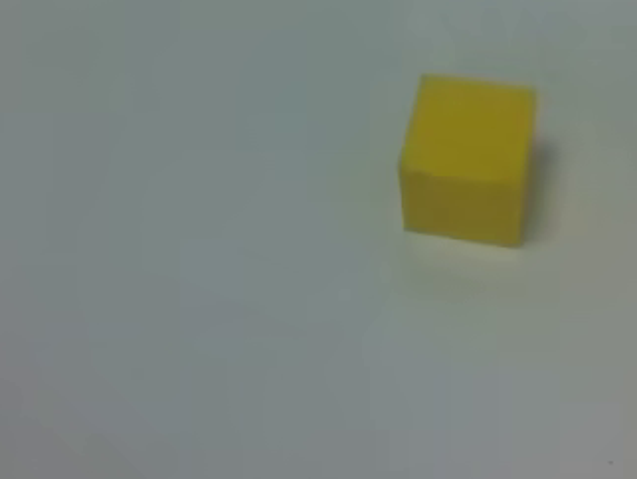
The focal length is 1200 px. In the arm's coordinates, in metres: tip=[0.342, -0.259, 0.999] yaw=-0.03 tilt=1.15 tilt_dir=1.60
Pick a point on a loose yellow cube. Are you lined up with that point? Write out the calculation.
Loose yellow cube: at (465, 159)
Where the gripper would land if it went straight down: below the picture
Error right in the picture ≈ 0.030 m
Error up in the picture ≈ 0.183 m
Picture right, in the arm's axes = (cos(yaw), sin(yaw)) = (cos(-0.03), sin(-0.03)) = (1.000, -0.030)
Picture up, in the arm's axes = (-sin(yaw), cos(yaw)) = (0.030, 1.000)
Move = error right × picture right + error up × picture up = 0.030 × (1.000, -0.030) + 0.183 × (0.030, 1.000) = (0.035, 0.182) m
Target = tip + move = (0.342, -0.259) + (0.035, 0.182) = (0.377, -0.077) m
Distance to move = √(0.035² + 0.182²) = 0.185 m
Lined up (within 0.02 m)? 0.185 ≥ 0.02, so no
